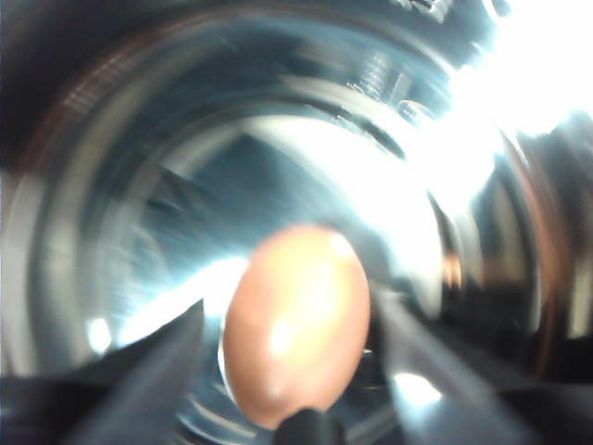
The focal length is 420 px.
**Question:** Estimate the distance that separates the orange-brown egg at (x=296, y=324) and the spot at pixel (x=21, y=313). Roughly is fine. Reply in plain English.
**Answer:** As the crow flies, the orange-brown egg at (x=296, y=324) to the spot at pixel (x=21, y=313) is 11cm.

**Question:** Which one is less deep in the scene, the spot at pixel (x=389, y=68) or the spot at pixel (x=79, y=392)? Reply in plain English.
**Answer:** Comparing the spot at pixel (x=389, y=68) with the spot at pixel (x=79, y=392), the nearer to the camera is the spot at pixel (x=79, y=392).

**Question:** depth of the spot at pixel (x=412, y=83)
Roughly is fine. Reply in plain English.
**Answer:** The camera sees the spot at pixel (x=412, y=83) at a depth of 14cm.

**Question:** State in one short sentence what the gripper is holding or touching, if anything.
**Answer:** The gripper's fingers are around an egg, but it is unclear whether they are touching it.

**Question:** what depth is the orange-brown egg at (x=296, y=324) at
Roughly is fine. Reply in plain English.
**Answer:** Seen from the camera, the orange-brown egg at (x=296, y=324) lies at a depth of 13cm.

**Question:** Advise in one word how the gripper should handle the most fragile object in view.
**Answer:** Gently

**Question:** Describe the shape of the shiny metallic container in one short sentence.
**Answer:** The shiny metallic container is round.

